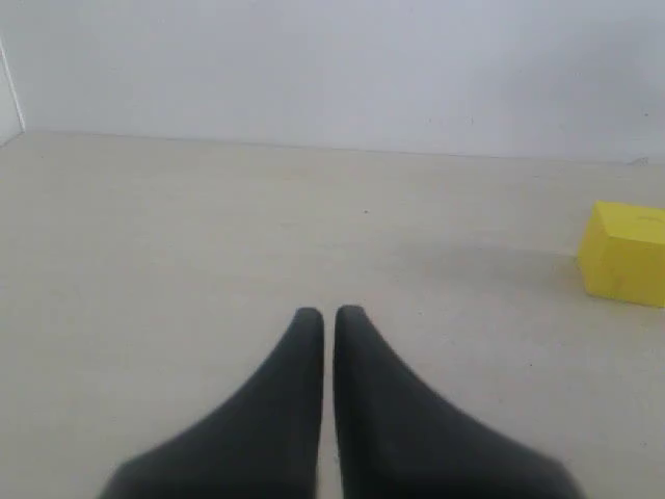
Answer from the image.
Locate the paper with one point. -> paper not found
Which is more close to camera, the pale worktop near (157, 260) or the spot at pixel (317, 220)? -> the pale worktop near (157, 260)
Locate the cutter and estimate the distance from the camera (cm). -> cutter not visible
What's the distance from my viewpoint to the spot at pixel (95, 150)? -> 66 centimetres
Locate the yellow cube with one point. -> (623, 256)
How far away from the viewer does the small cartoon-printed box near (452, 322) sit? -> small cartoon-printed box not found
